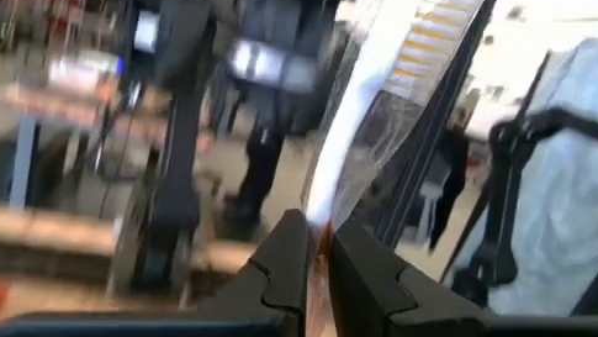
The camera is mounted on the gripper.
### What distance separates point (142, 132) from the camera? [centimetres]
156.2 centimetres

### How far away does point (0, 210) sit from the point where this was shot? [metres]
0.666 metres

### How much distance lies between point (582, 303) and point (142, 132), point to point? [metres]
2.029 metres

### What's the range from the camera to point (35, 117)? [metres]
1.394 metres

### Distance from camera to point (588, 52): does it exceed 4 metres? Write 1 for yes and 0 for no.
0

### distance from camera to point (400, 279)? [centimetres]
6.9 centimetres

